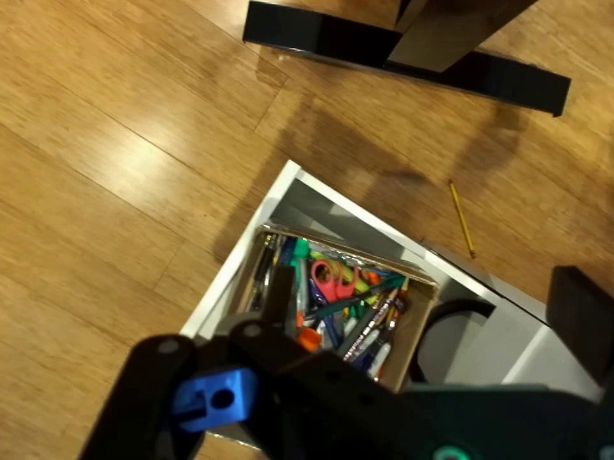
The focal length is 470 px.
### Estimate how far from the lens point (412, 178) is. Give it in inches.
41.3 in

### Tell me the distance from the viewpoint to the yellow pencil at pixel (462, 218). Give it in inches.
41.4 in

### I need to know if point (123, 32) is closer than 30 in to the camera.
No

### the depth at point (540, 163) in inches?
40.7 in

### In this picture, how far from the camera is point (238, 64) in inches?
40.5 in

